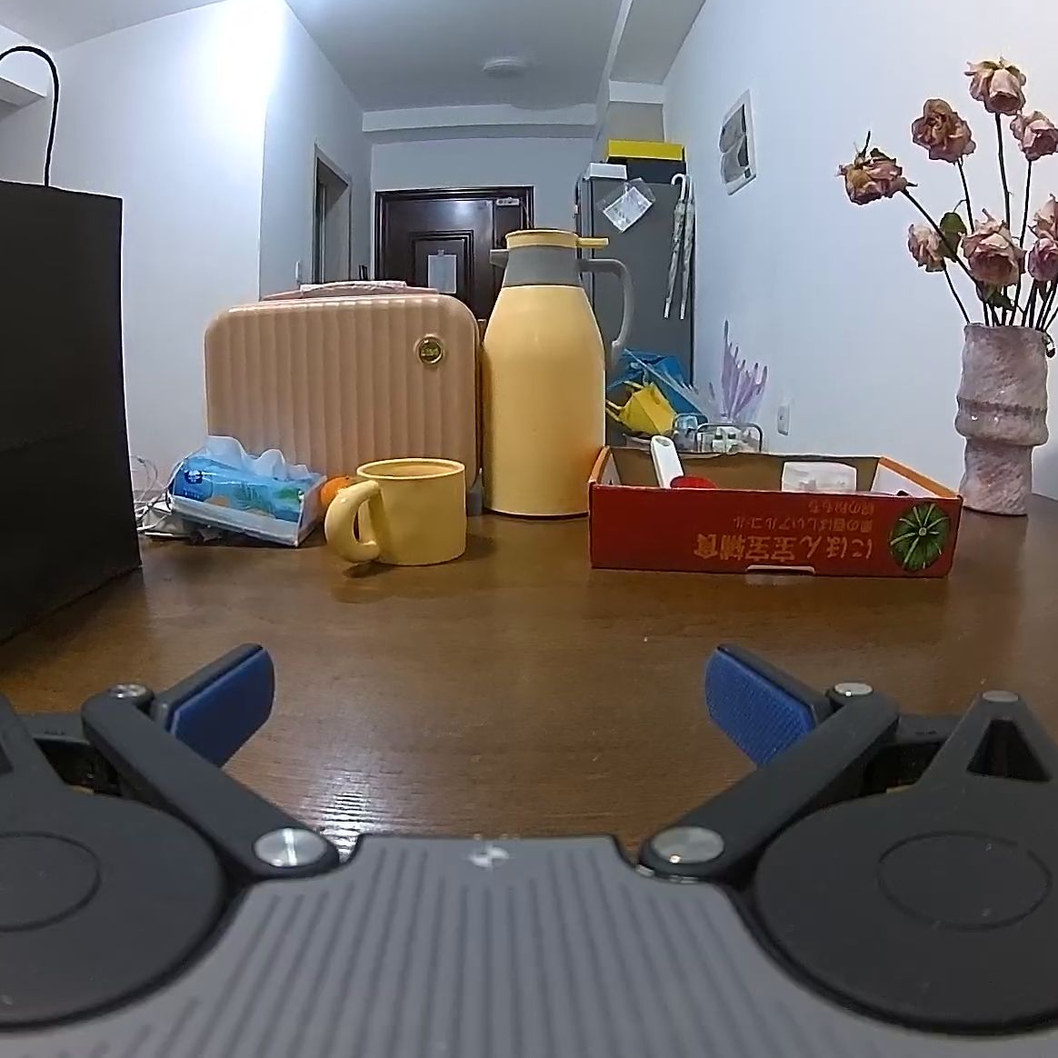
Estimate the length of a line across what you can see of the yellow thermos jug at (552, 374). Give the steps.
Actual size: about 14.2 cm
Endpoints: (481, 366), (606, 381)
Size in the image = sqrt((606 - 481)^2 + (381 - 366)^2) = 126 px
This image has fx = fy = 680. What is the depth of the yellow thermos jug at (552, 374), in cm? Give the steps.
Distance = focal length * actual size / size in the image = 680 * 14.2 / 126 = 76.6 cm
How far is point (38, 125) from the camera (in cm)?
267.4
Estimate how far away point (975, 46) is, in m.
0.83
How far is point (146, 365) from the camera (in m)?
2.89
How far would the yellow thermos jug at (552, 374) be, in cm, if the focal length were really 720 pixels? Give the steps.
Distance = focal length * actual size / size in the image = 720 * 14.2 / 126 = 81.1 cm
